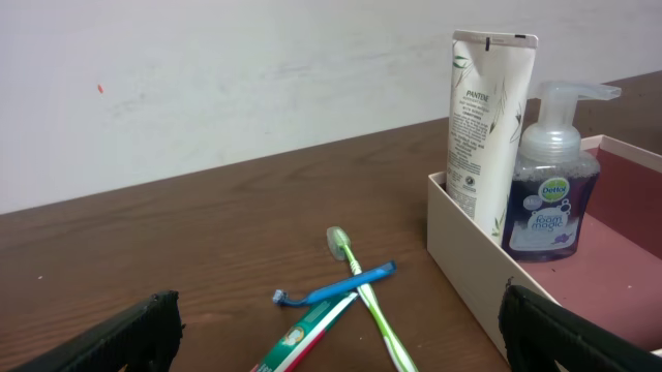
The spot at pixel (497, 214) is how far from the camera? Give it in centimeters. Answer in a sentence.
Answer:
The camera's distance to the spot at pixel (497, 214) comes out to 27 centimeters.
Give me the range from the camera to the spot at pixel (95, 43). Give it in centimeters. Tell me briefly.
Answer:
The spot at pixel (95, 43) sits 49 centimeters from the camera.
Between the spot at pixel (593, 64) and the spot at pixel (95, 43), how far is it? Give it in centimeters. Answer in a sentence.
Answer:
The real-world distance between the spot at pixel (95, 43) and the spot at pixel (593, 64) is approximately 91 centimeters.
